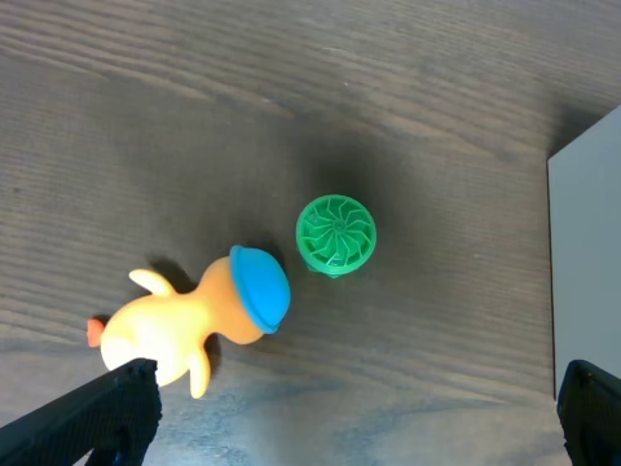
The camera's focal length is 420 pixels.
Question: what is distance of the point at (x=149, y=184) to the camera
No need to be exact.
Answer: about 29 centimeters

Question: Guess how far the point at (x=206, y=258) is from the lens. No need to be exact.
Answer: about 28 centimeters

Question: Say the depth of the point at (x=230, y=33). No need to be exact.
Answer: about 33 centimeters

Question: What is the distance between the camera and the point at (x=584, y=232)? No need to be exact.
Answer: about 27 centimeters

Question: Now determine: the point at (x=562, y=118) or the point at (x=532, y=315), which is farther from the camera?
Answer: the point at (x=562, y=118)

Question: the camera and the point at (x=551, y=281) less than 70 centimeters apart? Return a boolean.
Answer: true

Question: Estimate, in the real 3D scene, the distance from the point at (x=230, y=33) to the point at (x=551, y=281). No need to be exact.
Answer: about 31 centimeters

